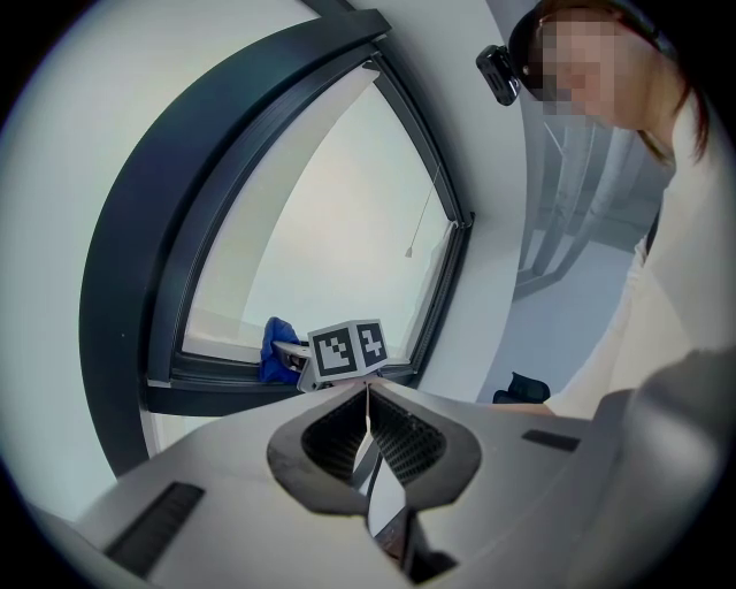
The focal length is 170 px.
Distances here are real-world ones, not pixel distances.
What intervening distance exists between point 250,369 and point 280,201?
290 mm

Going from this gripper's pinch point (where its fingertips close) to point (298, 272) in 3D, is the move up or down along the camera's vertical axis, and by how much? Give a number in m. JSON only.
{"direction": "up", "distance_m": 0.103}

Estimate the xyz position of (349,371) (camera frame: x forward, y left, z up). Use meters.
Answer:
(0.190, 0.020, -0.085)

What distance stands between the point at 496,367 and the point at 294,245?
6.031 ft

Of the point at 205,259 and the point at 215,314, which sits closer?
the point at 205,259

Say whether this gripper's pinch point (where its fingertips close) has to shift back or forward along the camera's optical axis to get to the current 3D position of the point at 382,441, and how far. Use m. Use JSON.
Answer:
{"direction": "back", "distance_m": 0.022}

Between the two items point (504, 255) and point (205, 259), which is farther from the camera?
point (504, 255)

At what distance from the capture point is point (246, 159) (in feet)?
0.495

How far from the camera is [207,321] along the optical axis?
0.225m

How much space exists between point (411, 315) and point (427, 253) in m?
0.278

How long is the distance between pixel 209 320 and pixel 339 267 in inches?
11.14

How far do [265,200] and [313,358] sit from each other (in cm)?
26.4

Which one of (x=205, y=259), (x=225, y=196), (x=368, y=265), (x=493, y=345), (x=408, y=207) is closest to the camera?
(x=225, y=196)

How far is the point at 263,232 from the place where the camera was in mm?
263

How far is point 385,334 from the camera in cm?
62.2

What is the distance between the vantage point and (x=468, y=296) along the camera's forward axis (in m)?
0.730

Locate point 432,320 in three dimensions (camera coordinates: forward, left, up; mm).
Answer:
(748, -298, -106)

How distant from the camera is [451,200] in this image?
631mm

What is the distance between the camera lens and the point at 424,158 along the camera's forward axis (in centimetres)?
50.3

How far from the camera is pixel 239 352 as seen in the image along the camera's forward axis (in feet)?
0.836

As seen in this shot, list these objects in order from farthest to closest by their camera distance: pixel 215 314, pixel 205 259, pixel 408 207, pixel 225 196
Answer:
1. pixel 408 207
2. pixel 215 314
3. pixel 205 259
4. pixel 225 196

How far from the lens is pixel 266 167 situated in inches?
9.00

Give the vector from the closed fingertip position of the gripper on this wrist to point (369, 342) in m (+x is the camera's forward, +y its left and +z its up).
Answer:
(0.104, 0.004, -0.004)

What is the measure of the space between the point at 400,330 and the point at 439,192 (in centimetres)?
60.9

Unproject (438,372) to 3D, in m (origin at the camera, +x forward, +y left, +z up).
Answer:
(0.711, -0.323, -0.338)

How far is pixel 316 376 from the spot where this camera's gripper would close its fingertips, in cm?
12.1

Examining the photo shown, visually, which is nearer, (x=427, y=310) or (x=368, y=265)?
(x=368, y=265)
